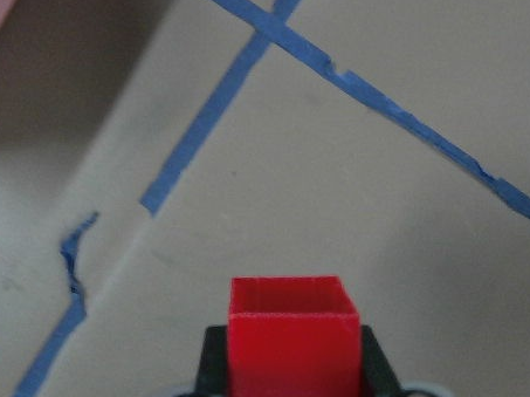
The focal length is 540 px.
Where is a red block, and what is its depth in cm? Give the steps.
Location: (294, 327)
Endpoints: (228, 360), (359, 360)
Apparent size = 359 − 228 = 131 px
Physical size ≈ 3.2 cm
Distance = focal length × physical size / apparent size = 540 × 3.2 / 131 = 13.2 cm
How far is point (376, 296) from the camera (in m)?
0.262
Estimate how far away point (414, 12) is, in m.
0.255
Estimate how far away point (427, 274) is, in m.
0.262
